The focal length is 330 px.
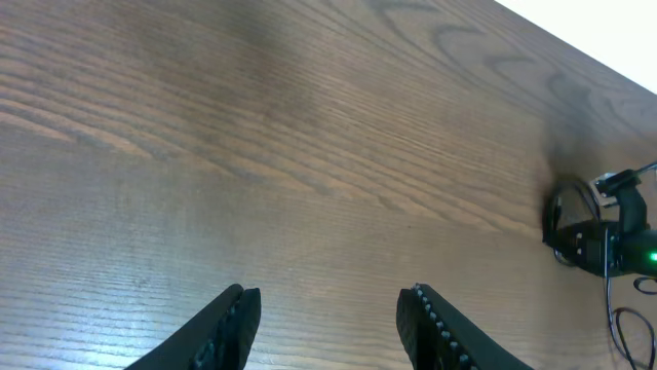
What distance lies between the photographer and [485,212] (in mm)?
461

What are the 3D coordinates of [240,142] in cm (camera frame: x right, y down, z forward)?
(-9.1, -4.3, 33.6)

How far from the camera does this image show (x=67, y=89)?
0.281 m

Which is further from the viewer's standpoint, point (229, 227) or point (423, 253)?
point (423, 253)

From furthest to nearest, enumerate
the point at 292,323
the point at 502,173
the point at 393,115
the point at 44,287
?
1. the point at 502,173
2. the point at 393,115
3. the point at 292,323
4. the point at 44,287

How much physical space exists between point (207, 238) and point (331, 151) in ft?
0.520

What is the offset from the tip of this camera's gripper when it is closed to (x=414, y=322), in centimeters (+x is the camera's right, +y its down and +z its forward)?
(2.2, 0.0, -1.3)

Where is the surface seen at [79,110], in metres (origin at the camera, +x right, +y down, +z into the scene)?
(-0.216, -0.064, 0.284)

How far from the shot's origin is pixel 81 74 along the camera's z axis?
0.287 meters

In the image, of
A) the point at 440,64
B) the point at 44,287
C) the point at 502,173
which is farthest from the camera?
the point at 502,173

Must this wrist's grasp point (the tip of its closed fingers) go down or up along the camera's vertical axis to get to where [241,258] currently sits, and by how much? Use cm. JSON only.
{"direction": "down", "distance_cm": 3.8}

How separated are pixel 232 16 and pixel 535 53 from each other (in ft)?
1.561

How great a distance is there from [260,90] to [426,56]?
0.769 feet

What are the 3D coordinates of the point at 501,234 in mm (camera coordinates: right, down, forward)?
(241, 70, 470)

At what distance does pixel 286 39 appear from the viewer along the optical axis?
0.365 meters

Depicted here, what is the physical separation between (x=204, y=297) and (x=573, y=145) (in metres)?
0.604

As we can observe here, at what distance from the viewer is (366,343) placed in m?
0.373

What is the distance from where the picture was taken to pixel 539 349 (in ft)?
1.581

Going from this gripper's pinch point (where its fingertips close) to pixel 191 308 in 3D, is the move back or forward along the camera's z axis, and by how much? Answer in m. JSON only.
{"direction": "forward", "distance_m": 0.210}

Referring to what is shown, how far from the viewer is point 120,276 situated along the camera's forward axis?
0.936 feet

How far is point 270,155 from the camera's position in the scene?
34.7 cm

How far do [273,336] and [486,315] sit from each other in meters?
0.291

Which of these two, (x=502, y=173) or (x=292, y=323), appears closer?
(x=292, y=323)

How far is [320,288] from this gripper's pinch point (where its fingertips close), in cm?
27.2

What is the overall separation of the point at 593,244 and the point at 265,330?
0.410m

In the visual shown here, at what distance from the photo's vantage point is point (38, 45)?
0.906 feet

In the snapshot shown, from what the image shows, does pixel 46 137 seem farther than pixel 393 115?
No
